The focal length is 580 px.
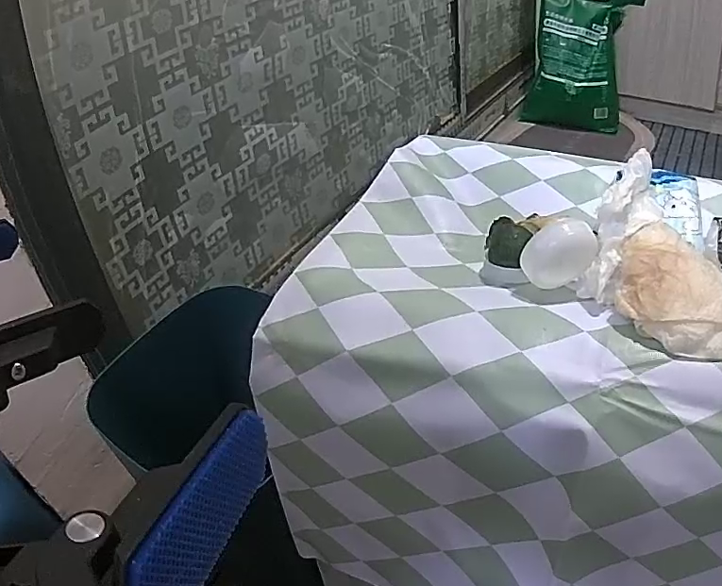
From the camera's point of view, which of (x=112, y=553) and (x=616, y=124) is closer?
(x=112, y=553)

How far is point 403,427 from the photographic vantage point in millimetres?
253

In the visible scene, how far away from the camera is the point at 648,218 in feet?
0.87

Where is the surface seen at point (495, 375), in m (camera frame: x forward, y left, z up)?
(0.237, -0.056, -0.035)

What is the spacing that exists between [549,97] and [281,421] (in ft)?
4.52

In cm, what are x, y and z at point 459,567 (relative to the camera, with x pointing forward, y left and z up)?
(27.9, -4.5, -14.6)

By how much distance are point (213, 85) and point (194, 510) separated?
67.3 cm

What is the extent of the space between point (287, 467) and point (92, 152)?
0.43 metres

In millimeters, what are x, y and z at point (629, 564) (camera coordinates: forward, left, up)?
(225, -115, -129)

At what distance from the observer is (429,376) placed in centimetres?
24.9

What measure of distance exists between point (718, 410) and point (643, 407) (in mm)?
33

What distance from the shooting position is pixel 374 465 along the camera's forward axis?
272 millimetres

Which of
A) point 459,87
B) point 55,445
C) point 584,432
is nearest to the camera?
point 584,432

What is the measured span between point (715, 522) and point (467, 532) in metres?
0.12

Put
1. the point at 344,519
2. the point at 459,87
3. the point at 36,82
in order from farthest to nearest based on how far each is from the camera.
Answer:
the point at 459,87 > the point at 36,82 > the point at 344,519

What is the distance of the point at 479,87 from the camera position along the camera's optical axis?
1386 millimetres

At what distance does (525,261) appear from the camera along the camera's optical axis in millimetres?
273

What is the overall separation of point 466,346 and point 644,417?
8.2 centimetres

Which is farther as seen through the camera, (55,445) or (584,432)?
(55,445)

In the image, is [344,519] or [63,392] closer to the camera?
[344,519]

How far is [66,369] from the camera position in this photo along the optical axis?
21.92 inches

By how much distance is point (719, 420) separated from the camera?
0.658 feet

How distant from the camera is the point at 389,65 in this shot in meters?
0.98
